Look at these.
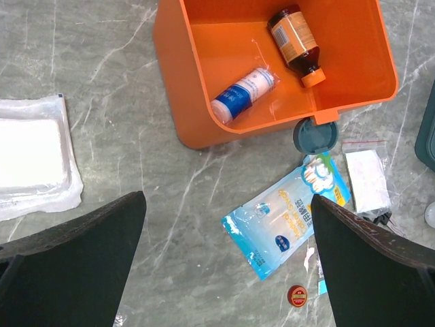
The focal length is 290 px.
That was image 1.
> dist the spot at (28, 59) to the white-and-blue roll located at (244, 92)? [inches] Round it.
Around 9 inches.
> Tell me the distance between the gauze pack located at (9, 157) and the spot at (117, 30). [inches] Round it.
Around 7 inches.
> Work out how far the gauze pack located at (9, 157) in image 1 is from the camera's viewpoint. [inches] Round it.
Around 10 inches.
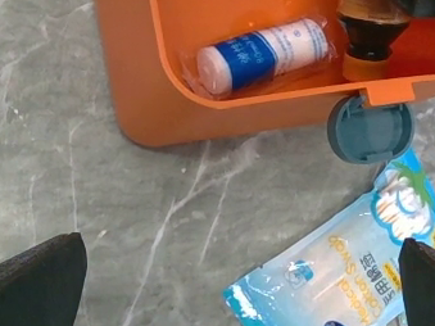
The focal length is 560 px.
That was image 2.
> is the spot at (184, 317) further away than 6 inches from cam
Yes.
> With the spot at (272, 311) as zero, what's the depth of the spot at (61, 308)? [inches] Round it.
Around -8 inches.
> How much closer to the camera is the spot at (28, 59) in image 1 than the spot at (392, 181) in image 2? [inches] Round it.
4 inches.
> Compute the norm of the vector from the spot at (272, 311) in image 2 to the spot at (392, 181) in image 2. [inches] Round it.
Around 5 inches.
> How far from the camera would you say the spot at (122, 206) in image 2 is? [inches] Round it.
Around 13 inches.
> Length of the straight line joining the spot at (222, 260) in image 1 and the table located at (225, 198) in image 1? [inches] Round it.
Around 3 inches.
